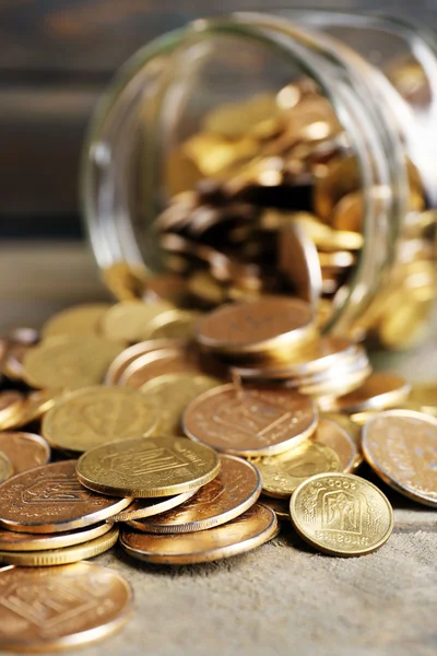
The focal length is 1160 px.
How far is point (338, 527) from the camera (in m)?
0.188
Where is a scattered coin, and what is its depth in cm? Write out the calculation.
Pixel: (204, 540)
Edge pixels: (129, 553), (278, 527)
Apparent size = sqrt((278 - 129)**2 + (553 - 527)**2) = 151 px
Physical size ~ 2.4 cm
Depth = focal length * physical size / apparent size = 1160 * 2.4 / 151 = 18.4 cm
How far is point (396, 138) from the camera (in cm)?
25.1
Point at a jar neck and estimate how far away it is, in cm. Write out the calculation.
Pixel: (337, 85)
Edge pixels: (92, 125), (404, 157)
Apparent size = sqrt((404 - 92)**2 + (157 - 125)**2) = 314 px
Physical size ~ 6.8 cm
Depth = focal length * physical size / apparent size = 1160 * 6.8 / 314 = 25.1 cm
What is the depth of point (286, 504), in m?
0.195
